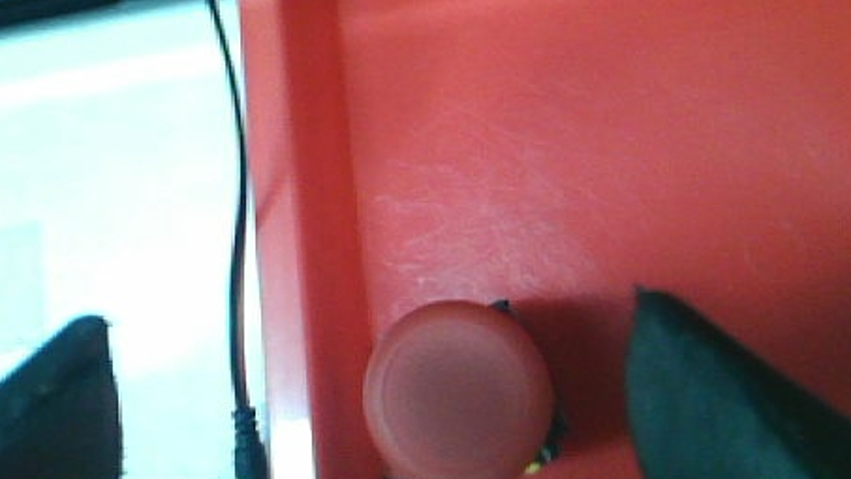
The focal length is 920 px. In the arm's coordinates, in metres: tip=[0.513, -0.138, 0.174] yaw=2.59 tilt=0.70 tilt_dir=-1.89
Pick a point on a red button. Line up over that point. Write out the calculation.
Red button: at (455, 393)
Going straight down, the gripper lands at: (458, 394)
Error right in the image ~ -0.001 m
Error up in the image ~ 0.001 m
Image right, in the arm's axes = (cos(yaw), sin(yaw)) = (cos(2.59), sin(2.59)) = (-0.852, 0.524)
Image up, in the arm's axes = (-sin(yaw), cos(yaw)) = (-0.524, -0.852)
Move = error right * image right + error up * image up = -0.001 * (-0.852, 0.524) + 0.001 * (-0.524, -0.852) = (0.000, -0.001) m
Target = tip + move = (0.513, -0.138) + (0.000, -0.001) = (0.513, -0.139) m
Distance to move = sqrt(0.000**2 + (-0.001)**2) = 0.001 m
Already lined up (within 0.02 m)? 0.001 < 0.02, so yes
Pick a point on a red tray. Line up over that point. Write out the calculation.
Red tray: at (669, 89)
Going straight down, the gripper lands at: (458, 394)
Error right in the image ~ 0.056 m
Error up in the image ~ 0.084 m
Image right, in the arm's axes = (cos(yaw), sin(yaw)) = (cos(2.59), sin(2.59)) = (-0.852, 0.524)
Image up, in the arm's axes = (-sin(yaw), cos(yaw)) = (-0.524, -0.852)
Move = error right * image right + error up * image up = 0.056 * (-0.852, 0.524) + 0.084 * (-0.524, -0.852) = (-0.092, -0.042) m
Target = tip + move = (0.513, -0.138) + (-0.092, -0.042) = (0.421, -0.180) m
Distance to move = sqrt((-0.092)**2 + (-0.042)**2) = 0.101 m
Already lined up (within 0.02 m)? 0.101 >= 0.02, so no
